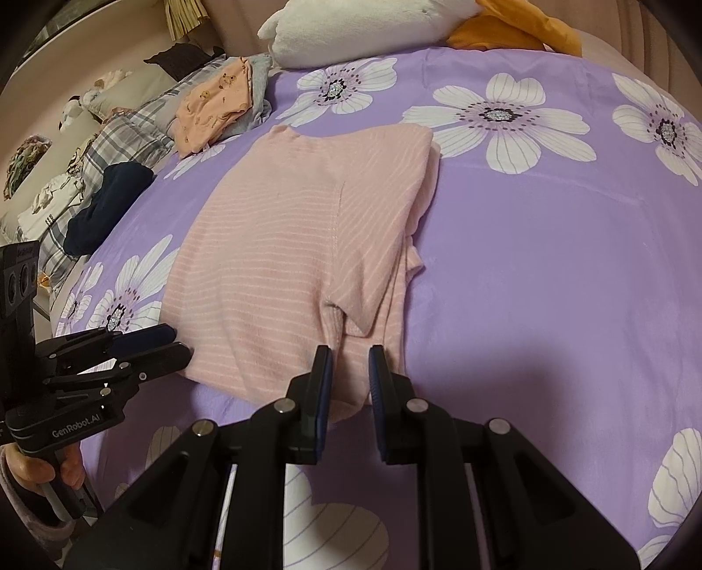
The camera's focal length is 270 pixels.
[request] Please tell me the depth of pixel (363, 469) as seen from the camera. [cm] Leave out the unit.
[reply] 10.2
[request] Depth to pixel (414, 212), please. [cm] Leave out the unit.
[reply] 15.9
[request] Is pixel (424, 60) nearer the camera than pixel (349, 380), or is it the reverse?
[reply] pixel (349, 380)
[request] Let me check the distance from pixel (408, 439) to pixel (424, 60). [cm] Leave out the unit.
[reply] 47.3
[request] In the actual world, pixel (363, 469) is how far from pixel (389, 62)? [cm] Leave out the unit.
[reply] 51.5
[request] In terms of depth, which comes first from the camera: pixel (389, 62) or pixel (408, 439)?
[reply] pixel (408, 439)
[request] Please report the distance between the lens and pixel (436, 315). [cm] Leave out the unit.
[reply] 13.5
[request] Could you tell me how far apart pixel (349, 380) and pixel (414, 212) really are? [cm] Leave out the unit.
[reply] 10.5
